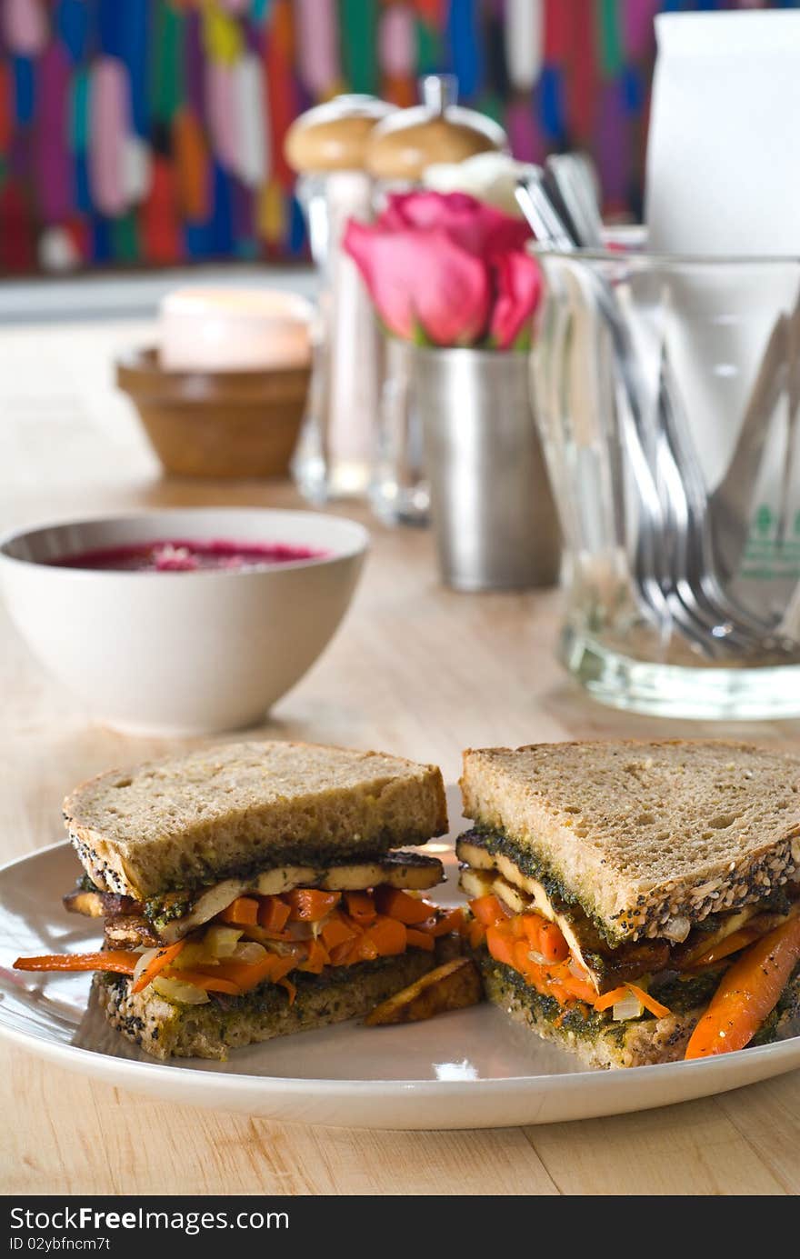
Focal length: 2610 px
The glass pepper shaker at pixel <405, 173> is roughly six centimetres across.
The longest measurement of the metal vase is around nine centimetres.
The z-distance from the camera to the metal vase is ninety-eight centimetres.
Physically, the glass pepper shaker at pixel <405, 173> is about nineteen centimetres in length.
